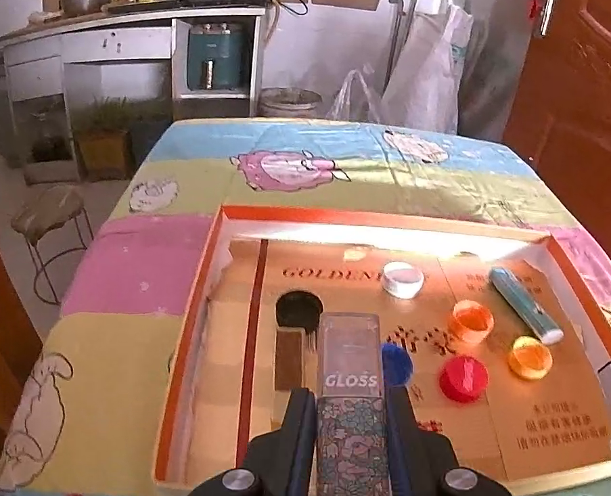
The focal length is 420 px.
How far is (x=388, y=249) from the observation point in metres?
0.349

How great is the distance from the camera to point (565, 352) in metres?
0.260

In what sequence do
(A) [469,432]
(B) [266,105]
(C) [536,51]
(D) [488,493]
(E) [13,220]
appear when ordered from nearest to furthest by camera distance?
(D) [488,493]
(A) [469,432]
(C) [536,51]
(E) [13,220]
(B) [266,105]

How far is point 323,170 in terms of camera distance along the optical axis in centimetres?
47.1

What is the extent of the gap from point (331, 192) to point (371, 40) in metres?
1.756

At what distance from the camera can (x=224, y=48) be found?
1.540 metres

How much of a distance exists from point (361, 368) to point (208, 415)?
13.3cm

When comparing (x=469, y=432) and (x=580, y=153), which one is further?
(x=580, y=153)

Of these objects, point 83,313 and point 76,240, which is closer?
point 83,313

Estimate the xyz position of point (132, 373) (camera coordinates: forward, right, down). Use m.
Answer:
(0.234, -0.109, 0.075)

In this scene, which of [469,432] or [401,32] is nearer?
[469,432]

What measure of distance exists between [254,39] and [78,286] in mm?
1412

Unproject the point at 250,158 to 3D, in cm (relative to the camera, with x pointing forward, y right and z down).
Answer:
(48.8, -6.6, -10.8)

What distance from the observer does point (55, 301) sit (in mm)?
1153

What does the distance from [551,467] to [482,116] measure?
1.551 m

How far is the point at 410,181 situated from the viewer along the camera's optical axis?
1.510ft

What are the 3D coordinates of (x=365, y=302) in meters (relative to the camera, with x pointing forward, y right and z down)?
(0.290, 0.042, 0.038)

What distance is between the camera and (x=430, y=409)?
224 millimetres

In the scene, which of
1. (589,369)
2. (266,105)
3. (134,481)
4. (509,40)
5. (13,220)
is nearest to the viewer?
(134,481)

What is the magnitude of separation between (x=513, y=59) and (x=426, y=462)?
1645 millimetres

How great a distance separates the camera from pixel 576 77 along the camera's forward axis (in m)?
0.715

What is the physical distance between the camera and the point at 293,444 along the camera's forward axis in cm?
8.9

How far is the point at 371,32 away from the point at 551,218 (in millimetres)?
1741
